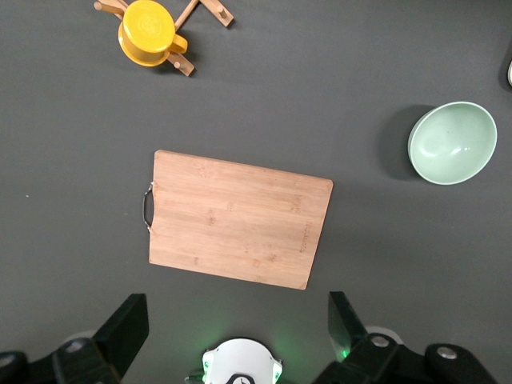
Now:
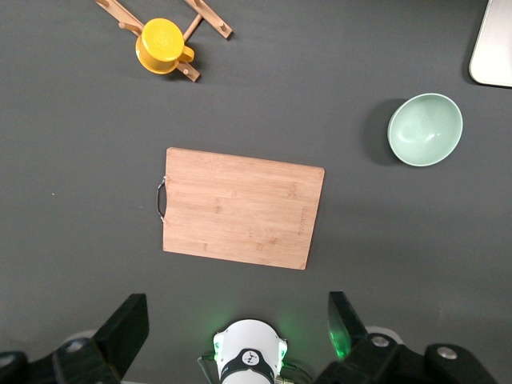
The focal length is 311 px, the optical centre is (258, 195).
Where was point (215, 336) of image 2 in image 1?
[205, 354]
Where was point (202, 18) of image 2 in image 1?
[198, 1]
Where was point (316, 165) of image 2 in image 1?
[324, 176]
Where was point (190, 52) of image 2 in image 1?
[182, 42]
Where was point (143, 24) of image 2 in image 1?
[127, 6]
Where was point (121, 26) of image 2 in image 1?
[97, 7]
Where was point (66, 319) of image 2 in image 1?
[43, 330]
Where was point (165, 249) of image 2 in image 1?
[151, 261]
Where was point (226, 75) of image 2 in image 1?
[225, 70]
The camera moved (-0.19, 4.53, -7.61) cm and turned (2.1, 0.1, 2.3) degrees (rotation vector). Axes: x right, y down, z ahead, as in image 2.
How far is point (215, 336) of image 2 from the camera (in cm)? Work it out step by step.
In image 1: (205, 354)
Lens distortion: small
With the camera's turn undone = (205, 354) rotated by (-2.1, -0.1, -2.3) degrees = (210, 371)
Parallax in y = 371 − 336 = 35 px
Pixels from centre = 371 − 195 = 176 px
Depth = (focal length × move down − pixels from centre × move ahead) ÷ parallax = (311 × 4.53 − 176 × (-7.61)) ÷ 35 = (1408.83 − (-1339.36)) ÷ 35 = 2748.19 ÷ 35 = 78.5 cm
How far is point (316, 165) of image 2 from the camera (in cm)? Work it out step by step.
In image 1: (324, 176)
Lens distortion: small
With the camera's turn undone = (324, 176) rotated by (-2.1, -0.1, -2.3) degrees = (323, 185)
Parallax in y = 185 − 165 = 20 px
Pixels from centre = 185 − 195 = -10 px
Depth = (focal length × move down − pixels from centre × move ahead) ÷ parallax = (311 × 4.53 − (-10) × (-7.61)) ÷ 20 = (1408.83 − 76.1) ÷ 20 = 1332.73 ÷ 20 = 66.6 cm
